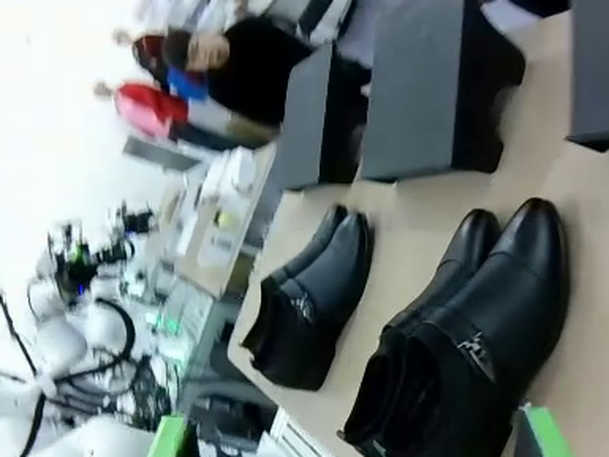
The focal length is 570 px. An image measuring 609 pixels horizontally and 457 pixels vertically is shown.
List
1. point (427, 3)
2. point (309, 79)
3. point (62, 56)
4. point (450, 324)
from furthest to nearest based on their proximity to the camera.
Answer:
point (62, 56) → point (309, 79) → point (427, 3) → point (450, 324)

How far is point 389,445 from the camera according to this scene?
44.3cm

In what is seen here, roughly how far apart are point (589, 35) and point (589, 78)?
39mm

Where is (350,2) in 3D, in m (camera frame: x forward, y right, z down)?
(4.825, 0.387, -2.020)

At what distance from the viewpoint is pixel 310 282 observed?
79.7 cm

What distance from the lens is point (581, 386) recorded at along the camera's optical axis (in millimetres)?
403

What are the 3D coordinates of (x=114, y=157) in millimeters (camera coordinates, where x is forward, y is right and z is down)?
(4834, -1669, -639)

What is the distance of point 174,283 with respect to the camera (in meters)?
2.942

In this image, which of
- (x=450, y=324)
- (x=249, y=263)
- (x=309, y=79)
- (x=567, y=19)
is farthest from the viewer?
(x=249, y=263)

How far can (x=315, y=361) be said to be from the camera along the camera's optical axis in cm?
77.9

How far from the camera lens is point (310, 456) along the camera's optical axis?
1.031 m

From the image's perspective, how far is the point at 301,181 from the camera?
999 mm

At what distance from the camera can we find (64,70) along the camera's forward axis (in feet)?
15.084

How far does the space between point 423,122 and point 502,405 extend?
1.137 feet

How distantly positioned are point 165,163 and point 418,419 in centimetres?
265.1

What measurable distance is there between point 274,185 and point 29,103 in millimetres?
3318

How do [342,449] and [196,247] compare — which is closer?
[342,449]

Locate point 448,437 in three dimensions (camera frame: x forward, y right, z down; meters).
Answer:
(0.425, 0.114, 0.166)

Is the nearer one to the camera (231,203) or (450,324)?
(450,324)

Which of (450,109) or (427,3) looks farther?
(427,3)

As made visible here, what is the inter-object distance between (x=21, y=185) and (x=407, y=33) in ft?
14.809

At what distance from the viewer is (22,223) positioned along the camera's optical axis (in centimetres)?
445.2

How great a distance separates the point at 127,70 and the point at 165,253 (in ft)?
7.713
